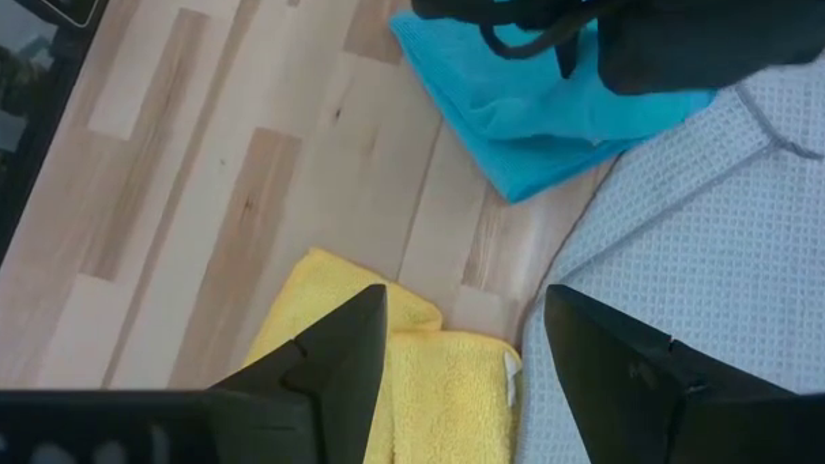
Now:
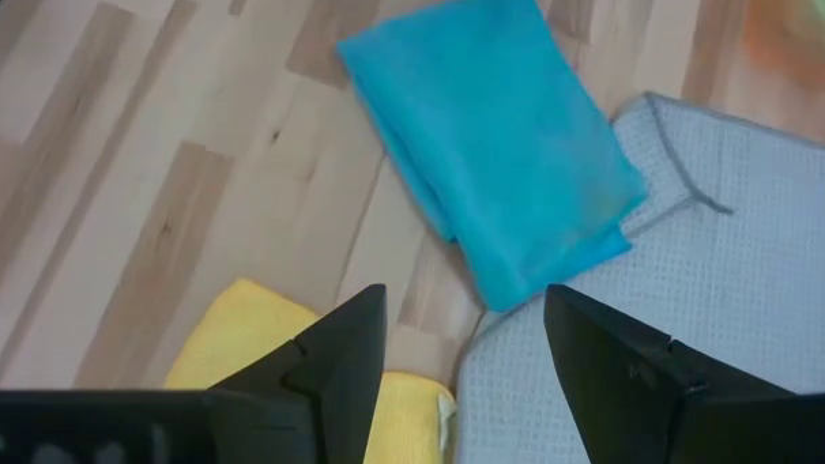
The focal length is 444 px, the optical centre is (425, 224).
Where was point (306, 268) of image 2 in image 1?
[373, 236]
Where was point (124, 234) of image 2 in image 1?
[213, 213]
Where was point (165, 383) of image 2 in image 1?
[255, 342]
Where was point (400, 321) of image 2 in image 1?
[464, 283]
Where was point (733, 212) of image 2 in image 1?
[823, 158]
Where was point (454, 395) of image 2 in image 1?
[519, 353]
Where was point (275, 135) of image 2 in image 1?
[337, 113]
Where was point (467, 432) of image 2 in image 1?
[535, 387]
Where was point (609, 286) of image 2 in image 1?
[679, 242]
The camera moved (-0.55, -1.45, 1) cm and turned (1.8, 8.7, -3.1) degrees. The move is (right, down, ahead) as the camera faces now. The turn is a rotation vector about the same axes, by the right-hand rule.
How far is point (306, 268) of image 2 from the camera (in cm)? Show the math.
In image 1: (373, 236)
Lens distortion: small
Corrected for the turn = (373, 236) rotated by (-1.8, -8.7, 3.1) degrees = (302, 246)
Shift in y = 246 - 268 = -22 px
Pixels from centre = 246 - 224 = 22 px
Depth = (focal length * move down - pixels from centre * move ahead) / shift = (444 * (-1.45) - 22 * 1) / (-22) = (-643.8 - 22) / (-22) = -665.8 / (-22) = 30.3 cm
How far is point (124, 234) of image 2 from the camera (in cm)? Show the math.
In image 1: (213, 213)
Lens distortion: small
Corrected for the turn = (213, 213) rotated by (-1.8, -8.7, 3.1) degrees = (124, 212)
Shift in y = 212 - 234 = -22 px
Pixels from centre = 212 - 224 = -12 px
Depth = (focal length * move down - pixels from centre * move ahead) / shift = (444 * (-1.45) - (-12) * 1) / (-22) = (-643.8 - (-12)) / (-22) = -631.8 / (-22) = 28.7 cm
